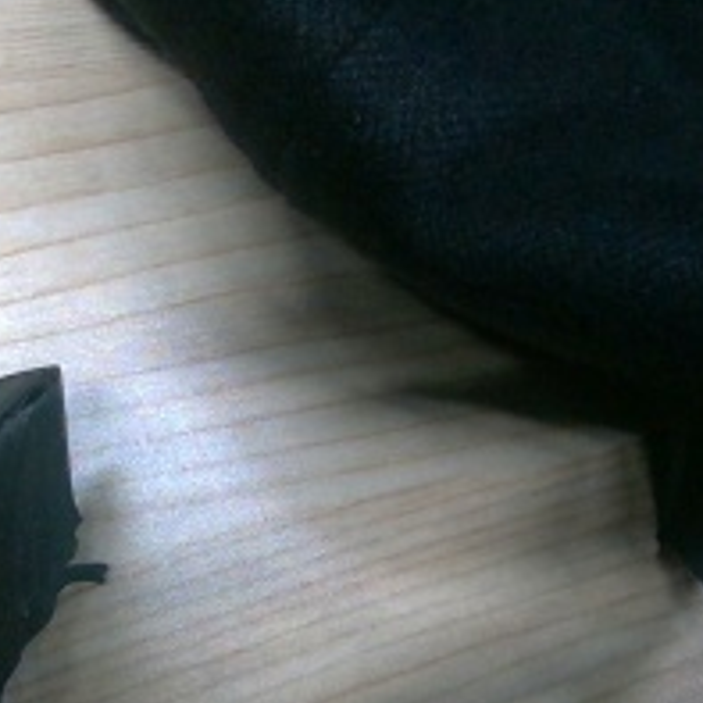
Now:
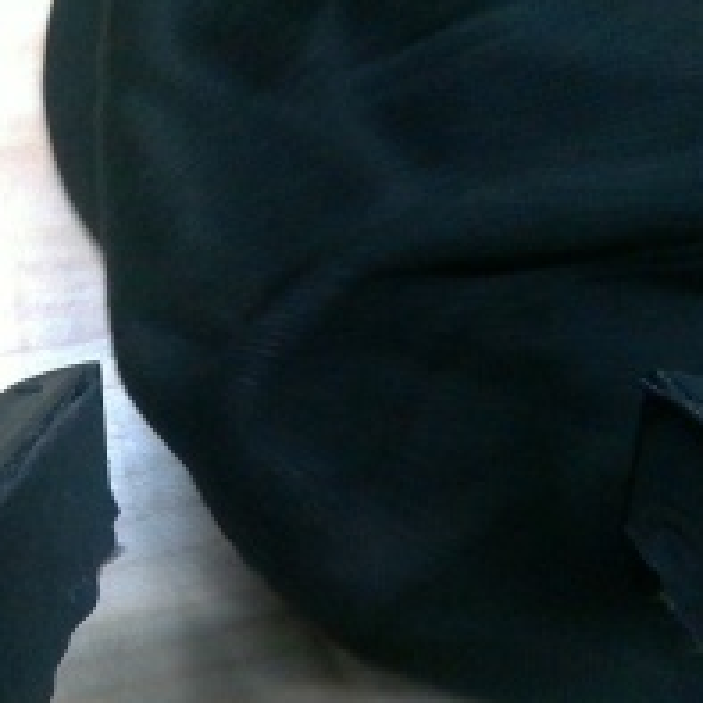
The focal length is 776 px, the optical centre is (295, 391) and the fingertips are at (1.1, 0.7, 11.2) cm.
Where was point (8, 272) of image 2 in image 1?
[0, 38]
